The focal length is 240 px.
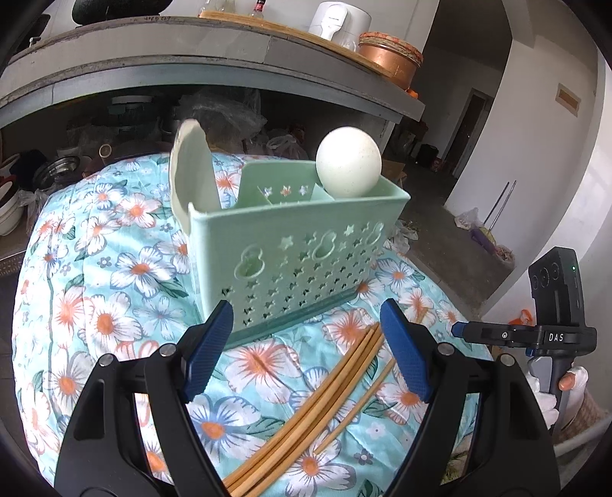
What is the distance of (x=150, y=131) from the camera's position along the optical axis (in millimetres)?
604

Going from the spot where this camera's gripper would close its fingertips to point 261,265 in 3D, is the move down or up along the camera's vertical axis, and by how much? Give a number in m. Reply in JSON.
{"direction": "up", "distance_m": 0.021}

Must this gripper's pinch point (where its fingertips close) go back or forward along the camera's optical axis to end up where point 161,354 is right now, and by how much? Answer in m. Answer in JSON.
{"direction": "back", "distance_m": 0.064}

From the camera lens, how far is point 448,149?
3.887m

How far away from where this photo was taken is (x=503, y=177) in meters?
1.786

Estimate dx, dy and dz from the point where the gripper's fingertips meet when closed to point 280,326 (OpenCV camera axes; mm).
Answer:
(-25, 45, 84)

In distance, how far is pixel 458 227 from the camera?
2.125m

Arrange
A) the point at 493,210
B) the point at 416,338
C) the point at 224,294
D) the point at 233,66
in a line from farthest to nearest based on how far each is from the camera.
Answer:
the point at 493,210, the point at 233,66, the point at 224,294, the point at 416,338

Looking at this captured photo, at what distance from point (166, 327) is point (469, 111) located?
5438mm

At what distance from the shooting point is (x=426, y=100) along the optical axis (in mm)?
3733

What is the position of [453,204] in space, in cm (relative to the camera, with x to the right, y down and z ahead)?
(172.6, -46.2, 236.7)

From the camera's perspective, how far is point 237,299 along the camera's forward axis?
15.7 centimetres

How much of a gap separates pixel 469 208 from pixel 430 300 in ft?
8.367

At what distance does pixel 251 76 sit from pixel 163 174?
0.242 m

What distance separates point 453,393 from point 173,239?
29.0 cm

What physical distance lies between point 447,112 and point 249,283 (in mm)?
5192

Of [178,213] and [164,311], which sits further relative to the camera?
[164,311]

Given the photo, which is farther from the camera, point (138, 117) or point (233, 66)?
point (138, 117)

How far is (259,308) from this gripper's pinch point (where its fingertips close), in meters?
0.067

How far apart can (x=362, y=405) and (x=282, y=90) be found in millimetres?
542

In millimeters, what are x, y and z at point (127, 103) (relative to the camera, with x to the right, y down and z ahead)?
(-541, -424, 454)

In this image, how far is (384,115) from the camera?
0.644 m

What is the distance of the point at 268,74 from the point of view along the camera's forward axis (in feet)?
1.182

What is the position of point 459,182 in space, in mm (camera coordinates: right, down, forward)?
(1769, -705, 2261)

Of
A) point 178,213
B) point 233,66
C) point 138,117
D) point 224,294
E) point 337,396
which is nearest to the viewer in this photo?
point 178,213

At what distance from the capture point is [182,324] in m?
0.187
